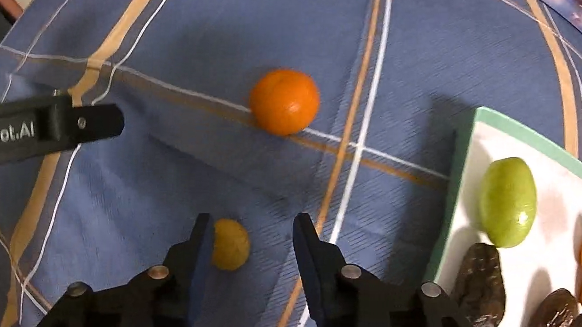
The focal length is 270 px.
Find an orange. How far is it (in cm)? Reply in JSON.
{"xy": [285, 97], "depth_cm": 13.9}
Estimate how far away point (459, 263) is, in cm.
11.2
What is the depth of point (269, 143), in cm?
16.1
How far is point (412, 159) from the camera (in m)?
0.140
